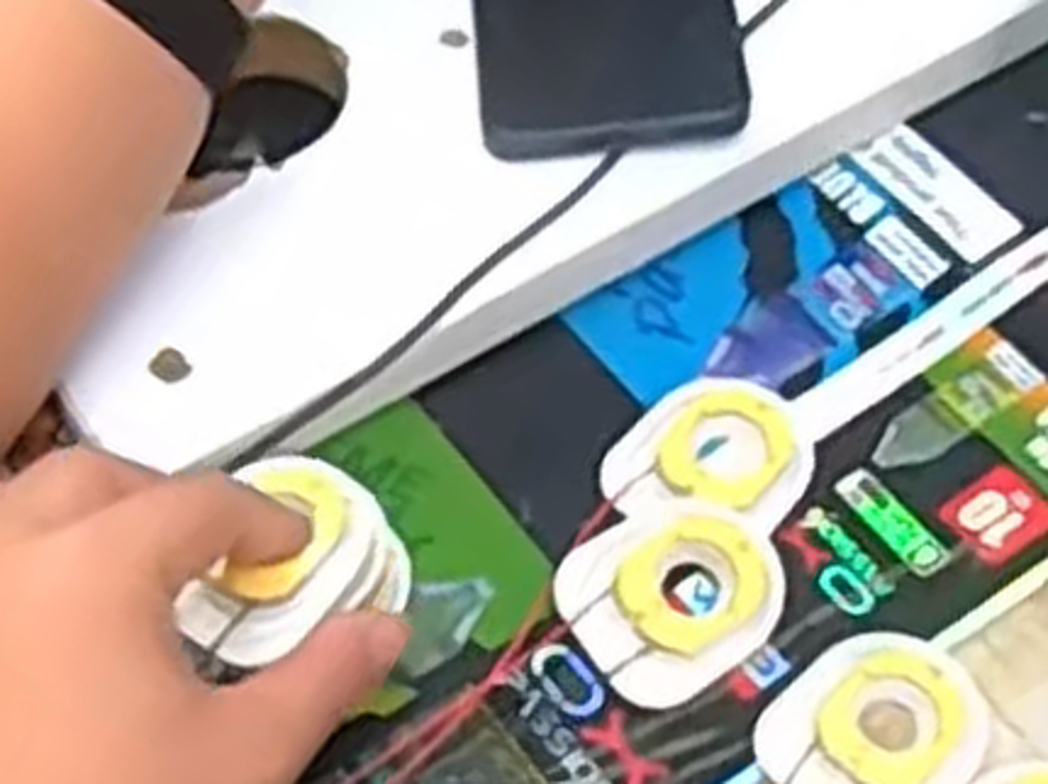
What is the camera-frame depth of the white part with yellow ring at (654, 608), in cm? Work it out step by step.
Edge pixels: (588, 662), (768, 539)
Physical size across the line of sight ~ 5.8 cm
Size in the image = sqrt((768 - 588)**2 + (662 - 539)**2) = 218 px
Focal length ~ 1830 px
Depth = focal length * physical size / size in the image = 1830 * 5.8 / 218 = 48.7 cm
